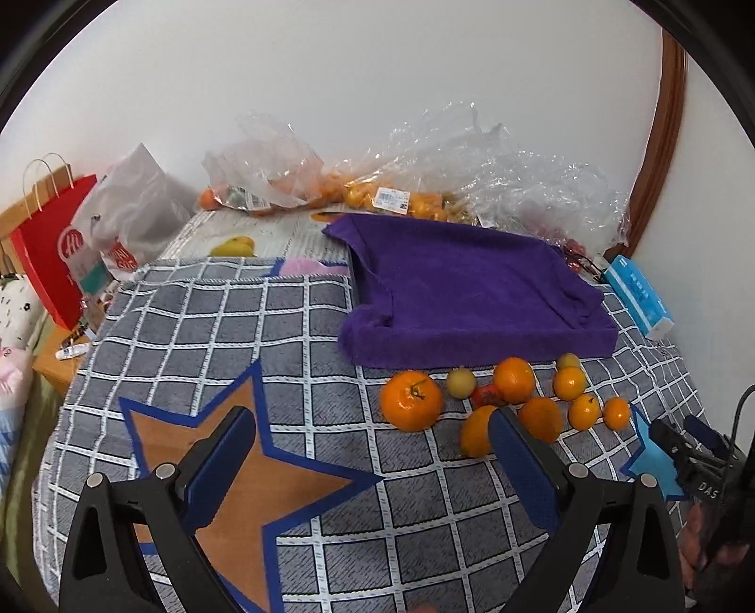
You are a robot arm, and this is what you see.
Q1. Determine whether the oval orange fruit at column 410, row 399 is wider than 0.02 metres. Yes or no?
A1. yes

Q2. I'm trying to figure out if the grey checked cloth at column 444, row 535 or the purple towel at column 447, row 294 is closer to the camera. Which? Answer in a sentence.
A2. Checking the grey checked cloth at column 444, row 535 against the purple towel at column 447, row 294, the one with less depth is the grey checked cloth.

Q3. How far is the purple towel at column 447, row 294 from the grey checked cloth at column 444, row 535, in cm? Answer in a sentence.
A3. The Euclidean distance from the purple towel at column 447, row 294 to the grey checked cloth at column 444, row 535 measures 23.7 centimetres.

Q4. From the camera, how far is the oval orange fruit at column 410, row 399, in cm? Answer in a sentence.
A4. In this image, the depth of the oval orange fruit at column 410, row 399 is roughly 18.3 centimetres.

